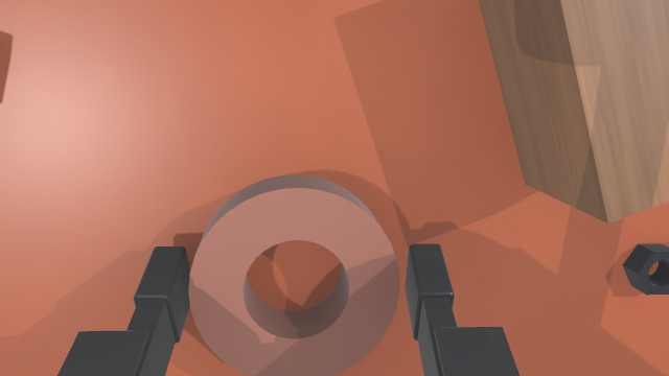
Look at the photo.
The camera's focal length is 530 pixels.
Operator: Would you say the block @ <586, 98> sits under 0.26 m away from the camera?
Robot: Yes
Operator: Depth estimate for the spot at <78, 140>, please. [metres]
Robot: 0.162
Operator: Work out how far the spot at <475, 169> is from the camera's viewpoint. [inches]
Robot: 7.0
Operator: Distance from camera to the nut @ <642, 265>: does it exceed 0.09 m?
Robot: Yes
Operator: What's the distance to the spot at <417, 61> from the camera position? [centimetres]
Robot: 16.8
